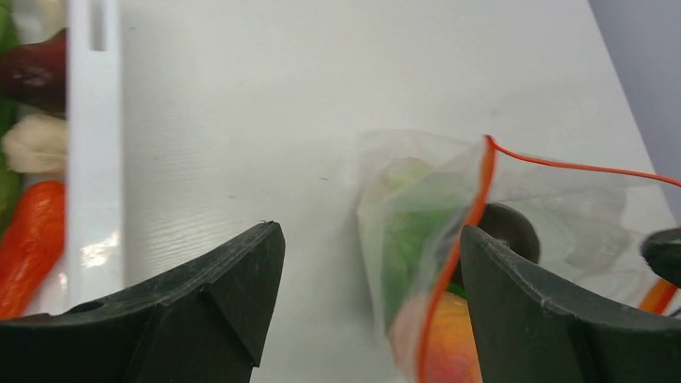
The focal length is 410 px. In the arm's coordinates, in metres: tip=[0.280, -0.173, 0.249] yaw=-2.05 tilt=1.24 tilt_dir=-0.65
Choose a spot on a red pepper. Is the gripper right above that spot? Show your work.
Red pepper: at (28, 254)
Going straight down, the gripper lands at: (257, 281)
Error right in the picture ≈ -0.158 m
Error up in the picture ≈ 0.008 m
Picture right, in the arm's axes = (cos(yaw), sin(yaw)) = (cos(-2.05), sin(-2.05)) = (-0.461, -0.887)
Picture up, in the arm's axes = (-sin(yaw), cos(yaw)) = (0.887, -0.461)
Move = error right · picture right + error up · picture up = -0.158 · (-0.461, -0.887) + 0.008 · (0.887, -0.461) = (0.080, 0.136) m
Goal = tip + move = (0.280, -0.173) + (0.080, 0.136) = (0.360, -0.037) m
Length of the move = √(0.080² + 0.136²) = 0.158 m
Lined up (within 0.02 m)? 0.158 ≥ 0.02, so no
